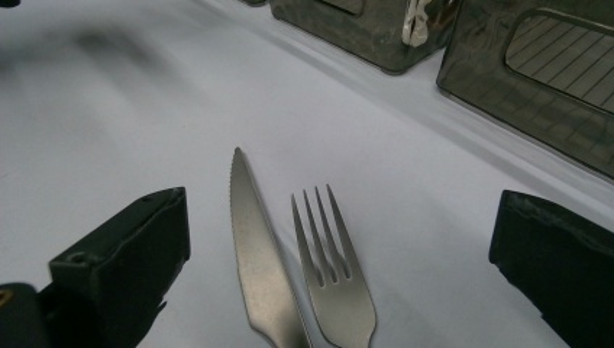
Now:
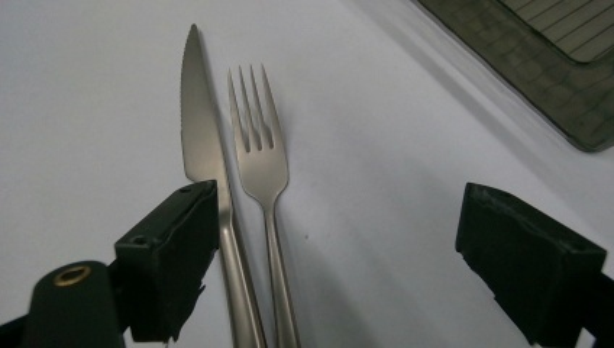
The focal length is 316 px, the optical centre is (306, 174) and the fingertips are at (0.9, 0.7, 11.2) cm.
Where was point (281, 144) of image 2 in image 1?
[358, 271]
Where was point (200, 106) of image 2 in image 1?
[256, 236]
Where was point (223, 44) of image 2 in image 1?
[270, 164]
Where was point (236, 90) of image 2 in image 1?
[303, 221]
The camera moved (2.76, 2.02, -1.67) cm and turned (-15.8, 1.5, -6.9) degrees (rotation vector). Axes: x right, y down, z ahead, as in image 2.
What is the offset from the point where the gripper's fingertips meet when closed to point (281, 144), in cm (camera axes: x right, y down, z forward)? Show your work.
Match in image 1: (358, 271)
Lens distortion: small
Corrected for the turn = (358, 271) rotated by (15.8, -1.5, 6.9) degrees = (341, 186)
Disparity in x = 341 - 281 = 60 px
Pixels from centre = 341 - 306 = 35 px
Depth = (focal length * move right - pixels from centre * move ahead) / disparity = (316 * 2.76 - 35 * (-1.67)) / 60 = (872.16 - (-58.45)) / 60 = 930.61 / 60 = 15.5 cm
Right of the camera = (x - centre x) * depth / focal length = (281 - 306) * 15.5 / 316 = -1.2 cm
Down from the camera = (y - centre y) * depth / focal length = (144 - 174) * 15.5 / 316 = -1.5 cm
From the fingertips = (right, down, depth) - fingertips = (-1.2, -1.5, 15.5) - (0.9, 0.7, 11.2) = (-2.1, -2.2, 4.3) cm
Between the fingers? no
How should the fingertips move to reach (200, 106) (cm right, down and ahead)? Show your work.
Match in image 1: (256, 236)
Lens distortion: small
Corrected for the turn = (256, 236) rotated by (15.8, -1.5, 6.9) degrees = (246, 141)
Disparity in x = 246 - 200 = 46 px
Pixels from centre = 246 - 306 = -60 px
Depth = (focal length * move right - pixels from centre * move ahead) / disparity = (316 * 2.76 - (-60) * (-1.67)) / 46 = (872.16 - 100.2) / 46 = 771.96 / 46 = 16.8 cm
Right of the camera = (x - centre x) * depth / focal length = (200 - 306) * 16.8 / 316 = -5.6 cm
Down from the camera = (y - centre y) * depth / focal length = (106 - 174) * 16.8 / 316 = -3.6 cm
From the fingertips = (right, down, depth) - fingertips = (-5.6, -3.6, 16.8) - (0.9, 0.7, 11.2) = (-6.5, -4.3, 5.6) cm
Between the fingers? no
